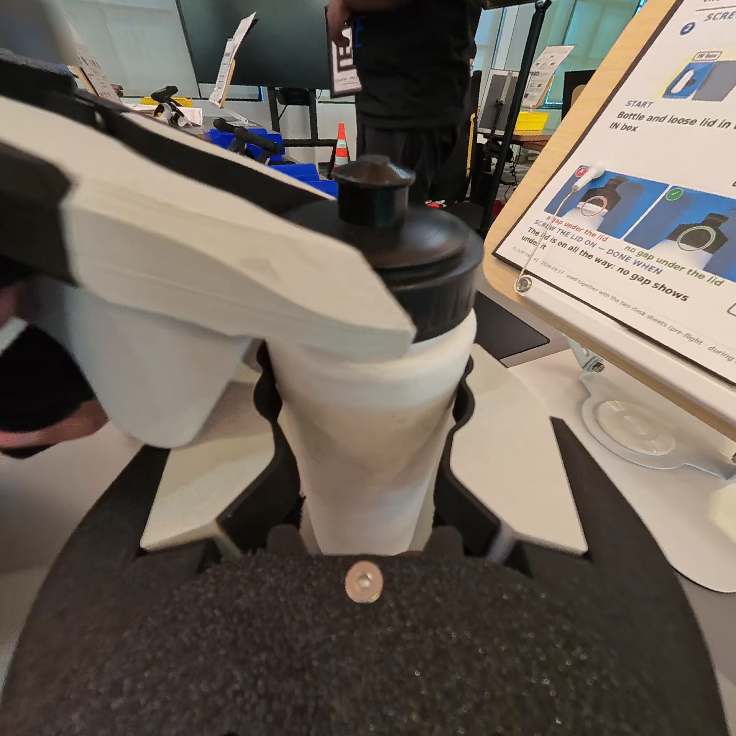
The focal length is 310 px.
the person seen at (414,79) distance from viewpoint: 97.6 centimetres
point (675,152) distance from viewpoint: 18.9 centimetres
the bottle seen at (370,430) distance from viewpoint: 9.6 centimetres
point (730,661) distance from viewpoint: 17.8 centimetres
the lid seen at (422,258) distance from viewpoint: 7.0 centimetres
